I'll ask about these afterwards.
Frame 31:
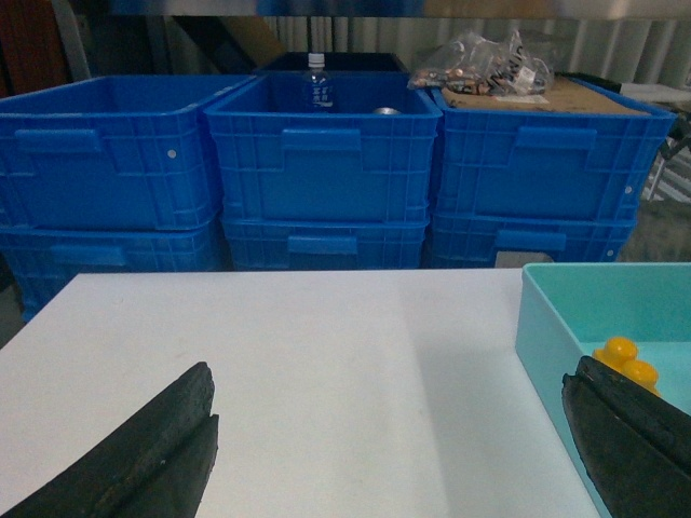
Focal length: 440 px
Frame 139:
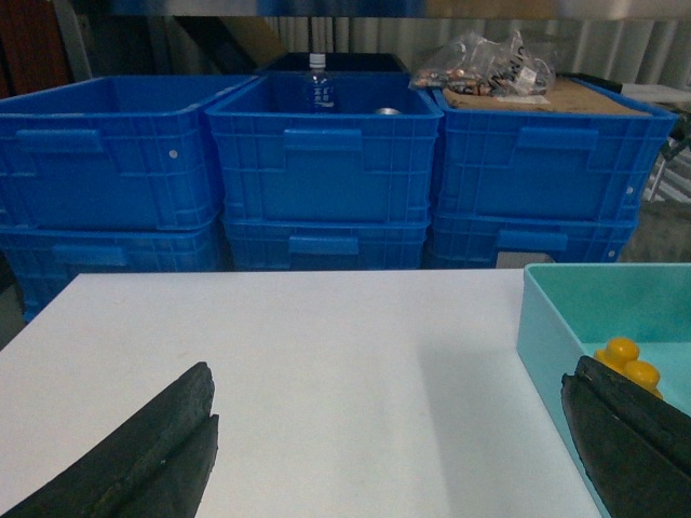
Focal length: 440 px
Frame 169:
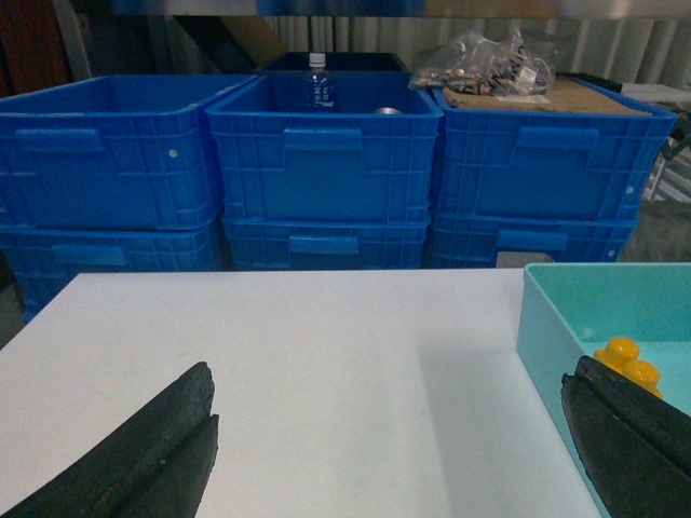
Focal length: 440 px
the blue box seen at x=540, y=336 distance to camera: 41.1 cm
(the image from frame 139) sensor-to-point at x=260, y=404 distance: 41.6 cm
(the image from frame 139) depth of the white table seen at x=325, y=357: 47.6 cm
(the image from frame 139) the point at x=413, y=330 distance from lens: 51.5 cm
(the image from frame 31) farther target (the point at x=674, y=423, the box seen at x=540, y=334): the box seen at x=540, y=334
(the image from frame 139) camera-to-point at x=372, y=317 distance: 53.6 cm
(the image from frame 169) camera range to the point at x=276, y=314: 54.1 cm
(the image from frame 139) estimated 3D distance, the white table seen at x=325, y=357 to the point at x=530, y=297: 22.0 cm
